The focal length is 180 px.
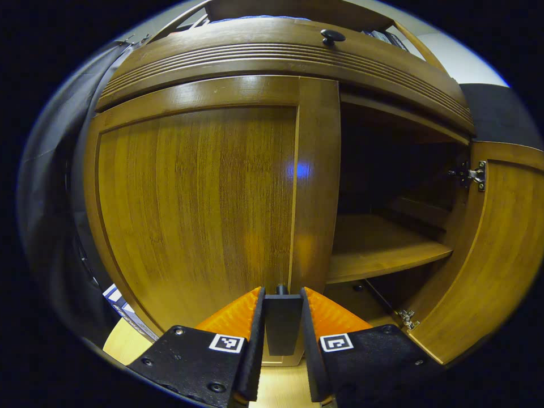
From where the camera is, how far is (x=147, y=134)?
11.8 centimetres

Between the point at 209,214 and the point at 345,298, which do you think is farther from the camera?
the point at 345,298

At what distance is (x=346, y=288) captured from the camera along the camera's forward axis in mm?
474

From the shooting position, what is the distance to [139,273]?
0.528ft

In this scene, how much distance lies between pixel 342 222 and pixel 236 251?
27.4 centimetres

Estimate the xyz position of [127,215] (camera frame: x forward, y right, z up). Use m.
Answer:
(0.141, -0.147, -0.012)

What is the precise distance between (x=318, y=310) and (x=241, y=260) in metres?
0.083

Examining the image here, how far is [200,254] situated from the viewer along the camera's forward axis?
5.95 inches

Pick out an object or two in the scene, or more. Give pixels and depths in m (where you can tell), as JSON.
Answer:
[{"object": "round knob", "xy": [332, 37]}, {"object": "shelf", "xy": [380, 249], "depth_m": 0.223}, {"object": "wooden shoe cabinet", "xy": [283, 56]}]

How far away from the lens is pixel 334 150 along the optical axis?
124mm

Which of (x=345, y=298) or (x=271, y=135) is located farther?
(x=345, y=298)

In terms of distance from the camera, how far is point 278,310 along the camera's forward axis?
0.390ft

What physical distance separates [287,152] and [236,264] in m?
0.116

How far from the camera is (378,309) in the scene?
351mm

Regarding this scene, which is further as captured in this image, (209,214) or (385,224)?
(385,224)

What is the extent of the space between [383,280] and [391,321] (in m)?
0.138

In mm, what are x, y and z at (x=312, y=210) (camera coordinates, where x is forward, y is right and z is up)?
(136, 31, -6)

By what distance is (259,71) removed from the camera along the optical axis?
0.108 m
